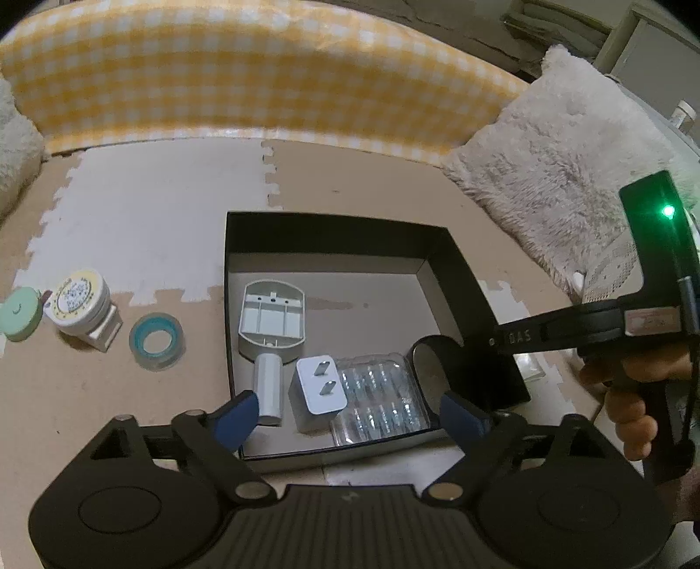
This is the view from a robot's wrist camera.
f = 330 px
the stand at 81,301 to the yellow checked wall at 262,75 dist - 13.7 in
the grey paddle-shaped plastic shell at 271,321 to the black open box at 337,225 dist - 3.7 in
the white plug adapter at 321,387 to the spot at 564,124 dist - 20.0 in
